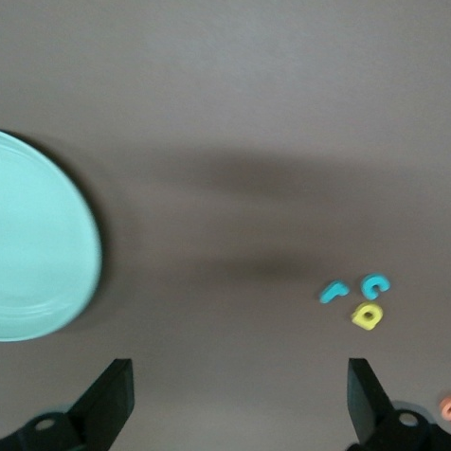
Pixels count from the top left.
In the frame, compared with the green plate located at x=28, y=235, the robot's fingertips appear lower.
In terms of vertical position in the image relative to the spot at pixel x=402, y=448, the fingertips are further up.
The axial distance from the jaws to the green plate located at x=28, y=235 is 0.169 m.
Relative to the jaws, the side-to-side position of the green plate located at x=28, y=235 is 0.203 m to the left.
